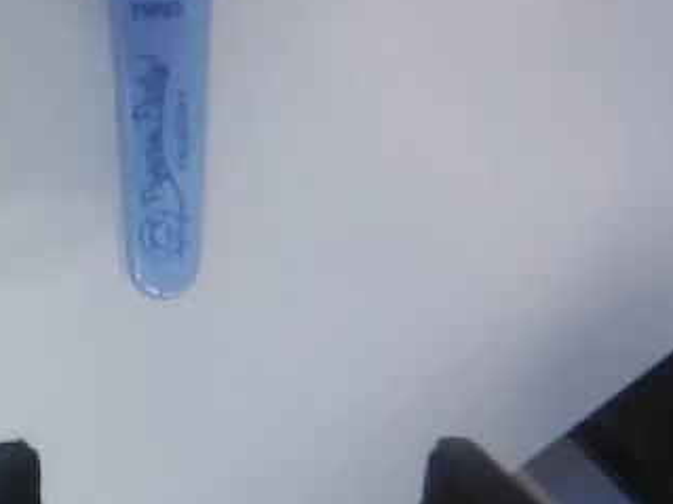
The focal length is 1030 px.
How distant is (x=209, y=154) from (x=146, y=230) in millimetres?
19

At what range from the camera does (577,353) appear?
0.242 m

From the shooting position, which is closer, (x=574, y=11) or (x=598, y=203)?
(x=574, y=11)

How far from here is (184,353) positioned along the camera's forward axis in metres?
0.220

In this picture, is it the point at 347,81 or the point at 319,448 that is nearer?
the point at 347,81

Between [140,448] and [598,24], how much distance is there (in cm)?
13.0

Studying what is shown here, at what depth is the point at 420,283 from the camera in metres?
0.224

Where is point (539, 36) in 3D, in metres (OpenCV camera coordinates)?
(0.038, -0.041, 0.204)

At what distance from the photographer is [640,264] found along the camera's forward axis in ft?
0.767

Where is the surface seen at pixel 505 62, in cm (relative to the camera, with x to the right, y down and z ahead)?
(3.2, -3.7, 20.5)

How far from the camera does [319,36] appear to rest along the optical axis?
194mm

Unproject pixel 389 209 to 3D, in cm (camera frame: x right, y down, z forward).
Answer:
(1.1, -0.9, 21.4)

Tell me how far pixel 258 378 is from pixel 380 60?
74 mm

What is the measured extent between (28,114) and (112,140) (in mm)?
16

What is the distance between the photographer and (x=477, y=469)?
0.112 m

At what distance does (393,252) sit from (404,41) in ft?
0.148

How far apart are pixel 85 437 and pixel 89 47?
8.8 cm

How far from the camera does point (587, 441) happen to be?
0.278 meters

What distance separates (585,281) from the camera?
0.233 meters

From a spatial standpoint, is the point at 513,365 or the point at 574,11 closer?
the point at 574,11

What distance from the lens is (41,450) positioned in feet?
0.733
